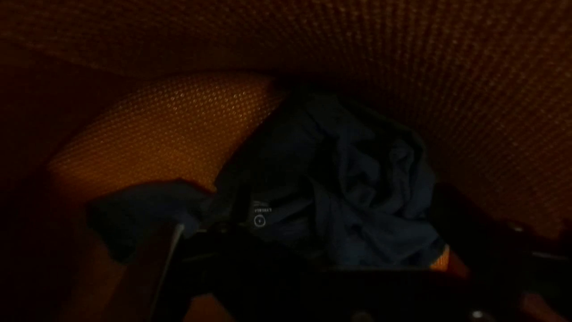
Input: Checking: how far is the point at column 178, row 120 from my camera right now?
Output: Roughly 29.3 cm.
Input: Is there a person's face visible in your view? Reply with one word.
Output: No
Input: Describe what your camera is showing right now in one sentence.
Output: A dimly lit view shows a crumpled dark cloth, with a small pale printed mark, lying against orange-brown woven material, with dark gripper parts along the bottom edge.
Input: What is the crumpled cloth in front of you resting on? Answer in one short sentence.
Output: The dark cloth is resting on an orange-brown surface with a woven texture.
